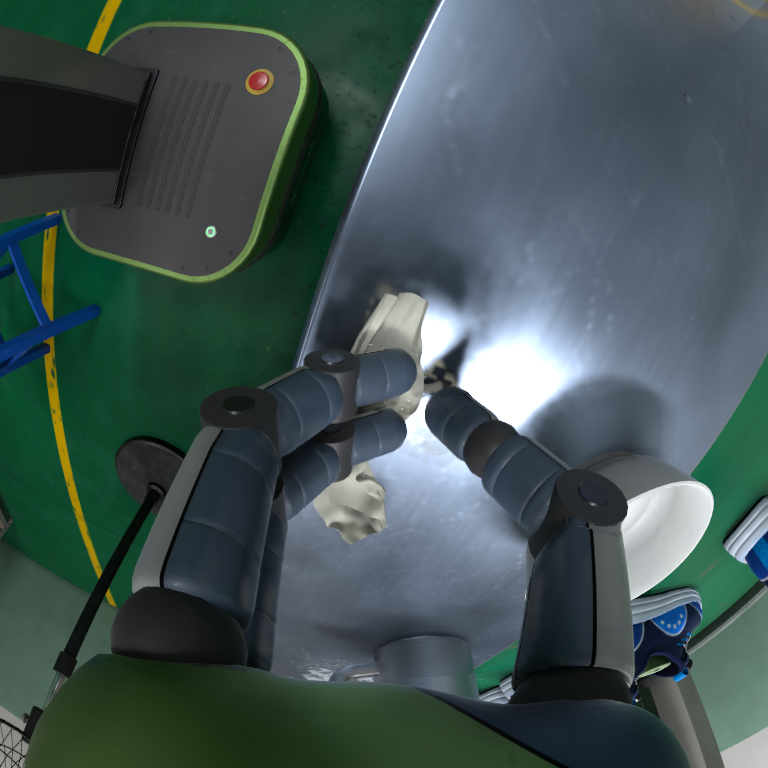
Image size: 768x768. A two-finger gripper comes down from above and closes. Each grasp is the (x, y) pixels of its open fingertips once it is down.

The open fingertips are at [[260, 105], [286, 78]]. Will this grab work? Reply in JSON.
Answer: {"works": false, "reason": "misses"}

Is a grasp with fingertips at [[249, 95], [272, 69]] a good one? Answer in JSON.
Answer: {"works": true}

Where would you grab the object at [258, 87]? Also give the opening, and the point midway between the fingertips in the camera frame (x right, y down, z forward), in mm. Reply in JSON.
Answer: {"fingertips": [[245, 93], [272, 68]], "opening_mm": 58, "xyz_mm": [-198, -479, 433]}

